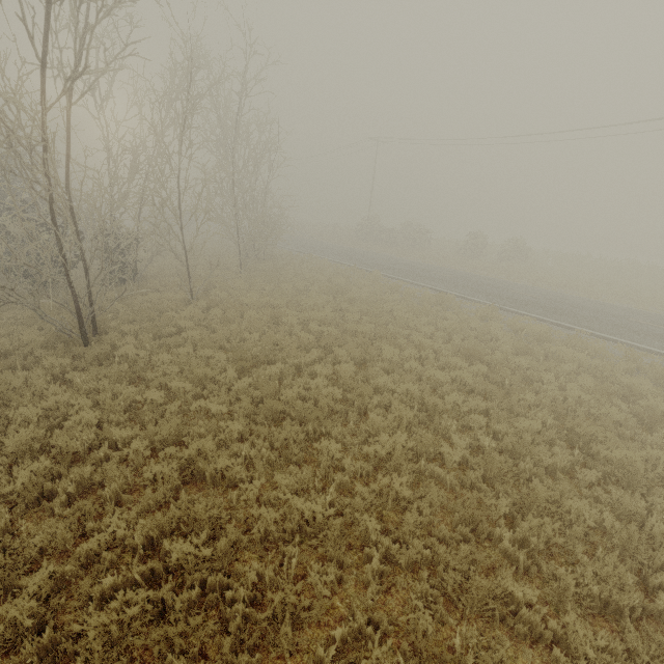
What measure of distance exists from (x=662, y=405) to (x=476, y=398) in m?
4.50

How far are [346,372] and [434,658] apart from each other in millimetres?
5809

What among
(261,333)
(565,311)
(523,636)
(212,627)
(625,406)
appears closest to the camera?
(212,627)

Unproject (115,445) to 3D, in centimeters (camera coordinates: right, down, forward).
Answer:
(-429, 225, 659)

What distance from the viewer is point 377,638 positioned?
11.8 ft

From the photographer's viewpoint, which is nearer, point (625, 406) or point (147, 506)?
point (147, 506)

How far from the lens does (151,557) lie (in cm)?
473

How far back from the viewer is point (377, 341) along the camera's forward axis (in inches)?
451

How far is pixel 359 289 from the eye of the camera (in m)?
18.5

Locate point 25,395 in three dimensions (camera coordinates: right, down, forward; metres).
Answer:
(-6.77, 1.41, 7.33)

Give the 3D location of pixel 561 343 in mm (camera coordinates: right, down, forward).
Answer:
(8652, 449, 12500)

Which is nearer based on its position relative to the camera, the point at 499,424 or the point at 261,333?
the point at 499,424

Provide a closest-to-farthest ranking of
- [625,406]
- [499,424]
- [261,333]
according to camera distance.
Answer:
1. [499,424]
2. [625,406]
3. [261,333]

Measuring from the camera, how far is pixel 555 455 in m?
6.79

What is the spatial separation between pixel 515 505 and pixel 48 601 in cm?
679

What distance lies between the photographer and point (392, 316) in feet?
49.1

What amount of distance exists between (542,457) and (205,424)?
269 inches

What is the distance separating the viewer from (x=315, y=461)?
6680 millimetres

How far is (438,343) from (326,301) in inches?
270

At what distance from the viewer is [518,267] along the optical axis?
93.7ft

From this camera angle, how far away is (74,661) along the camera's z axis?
3648 mm

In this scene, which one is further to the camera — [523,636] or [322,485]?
[322,485]

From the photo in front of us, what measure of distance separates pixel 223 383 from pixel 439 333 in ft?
26.8
